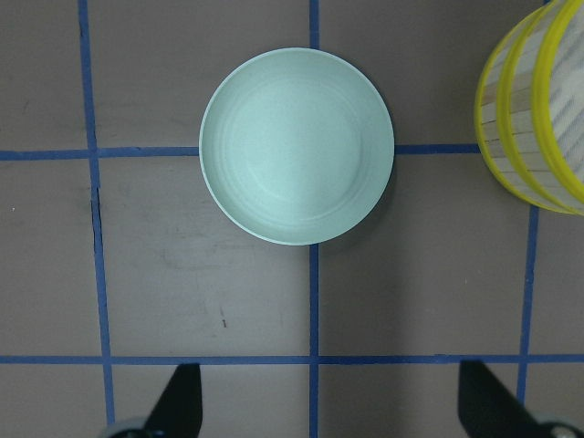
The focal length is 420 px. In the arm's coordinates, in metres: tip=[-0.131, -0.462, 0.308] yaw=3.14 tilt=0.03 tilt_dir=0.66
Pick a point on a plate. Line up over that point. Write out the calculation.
Plate: pixel (297, 139)
Where the gripper would land: (311, 241)
Offset right in the picture ~ -0.014 m
Offset up in the picture ~ 0.109 m
Picture right, in the arm's axes = (cos(yaw), sin(yaw)) = (cos(3.14), sin(3.14)) = (-1.000, 0.002)
Picture up, in the arm's axes = (-sin(yaw), cos(yaw)) = (-0.002, -1.000)
Move = offset right * picture right + offset up * picture up = -0.014 * (-1.000, 0.002) + 0.109 * (-0.002, -1.000) = (0.014, -0.109) m
New position = tip + move = (-0.131, -0.462) + (0.014, -0.109) = (-0.117, -0.571) m
Length of the move = sqrt(0.014**2 + (-0.109)**2) = 0.110 m
Lined up before moving (within 0.02 m)? 0.110 >= 0.02, so no
